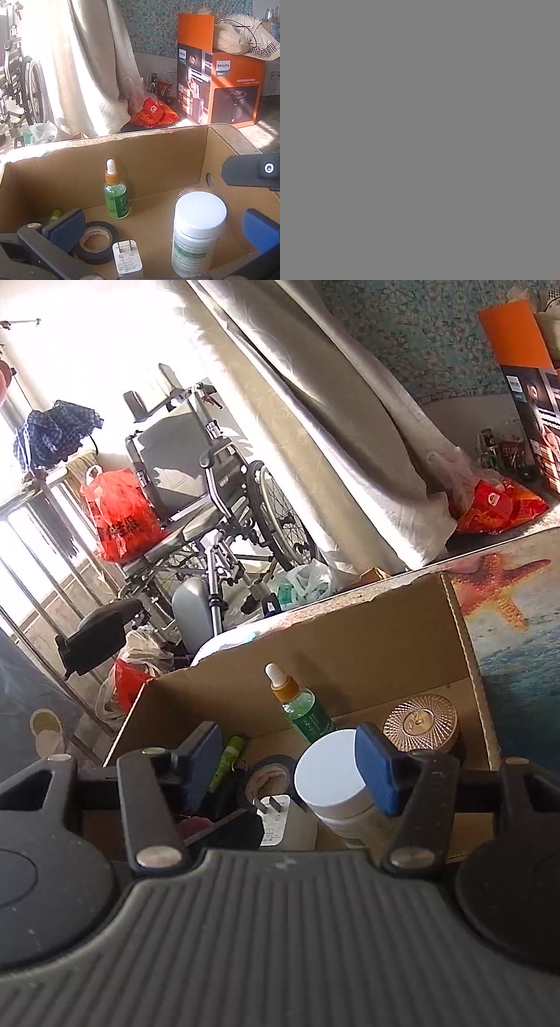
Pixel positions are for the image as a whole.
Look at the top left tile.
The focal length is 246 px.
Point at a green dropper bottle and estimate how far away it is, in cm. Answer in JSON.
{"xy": [116, 193], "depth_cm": 35.1}
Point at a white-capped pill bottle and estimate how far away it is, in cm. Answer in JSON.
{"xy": [199, 238], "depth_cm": 24.3}
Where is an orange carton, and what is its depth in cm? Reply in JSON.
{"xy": [221, 82], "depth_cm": 141.2}
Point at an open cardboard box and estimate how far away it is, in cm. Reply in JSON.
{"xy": [103, 173], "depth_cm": 36.7}
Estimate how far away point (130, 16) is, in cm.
171.6
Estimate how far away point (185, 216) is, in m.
0.243
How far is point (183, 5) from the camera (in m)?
1.795
